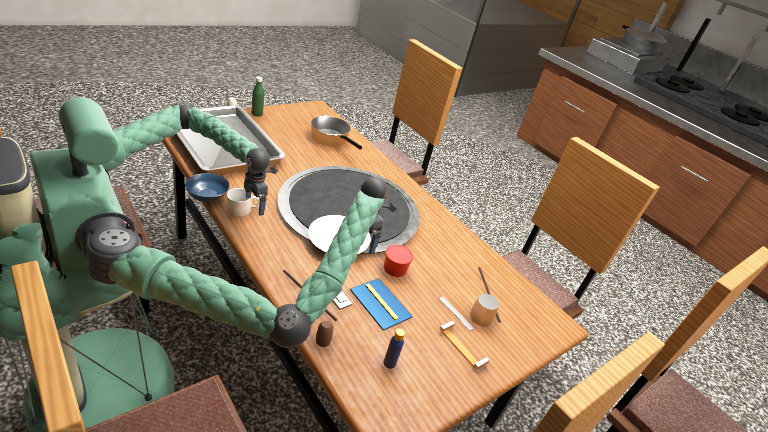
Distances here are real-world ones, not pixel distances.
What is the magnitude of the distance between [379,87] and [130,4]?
2834mm

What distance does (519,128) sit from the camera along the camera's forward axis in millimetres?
5163

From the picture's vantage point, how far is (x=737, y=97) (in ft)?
15.508

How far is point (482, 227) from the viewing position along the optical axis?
3732 millimetres

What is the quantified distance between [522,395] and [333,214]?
140.2 centimetres

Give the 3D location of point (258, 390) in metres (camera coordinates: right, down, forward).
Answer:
(-0.585, 0.813, 2.287)

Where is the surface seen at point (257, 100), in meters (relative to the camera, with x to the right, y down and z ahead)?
(-0.703, -0.642, 2.727)

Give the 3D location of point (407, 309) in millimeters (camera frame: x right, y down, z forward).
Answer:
(88, 351, 1843)

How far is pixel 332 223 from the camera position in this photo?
6.893 ft

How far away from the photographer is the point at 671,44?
5.167 m

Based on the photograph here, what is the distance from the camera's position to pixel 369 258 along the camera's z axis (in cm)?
202.7

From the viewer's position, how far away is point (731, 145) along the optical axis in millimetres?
3619

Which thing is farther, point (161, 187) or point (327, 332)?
point (161, 187)

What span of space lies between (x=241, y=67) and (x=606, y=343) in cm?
427.7

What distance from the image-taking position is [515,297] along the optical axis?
79.64 inches

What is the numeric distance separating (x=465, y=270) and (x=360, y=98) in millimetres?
3453

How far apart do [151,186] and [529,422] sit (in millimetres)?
2736

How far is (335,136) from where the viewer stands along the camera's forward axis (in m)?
2.647

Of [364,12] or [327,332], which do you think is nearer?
[327,332]

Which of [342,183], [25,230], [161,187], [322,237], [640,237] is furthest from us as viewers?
[640,237]

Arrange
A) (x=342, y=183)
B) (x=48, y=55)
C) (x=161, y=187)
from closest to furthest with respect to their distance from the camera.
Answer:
1. (x=342, y=183)
2. (x=161, y=187)
3. (x=48, y=55)

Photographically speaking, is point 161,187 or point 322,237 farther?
point 161,187

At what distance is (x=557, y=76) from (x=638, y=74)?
0.750 metres
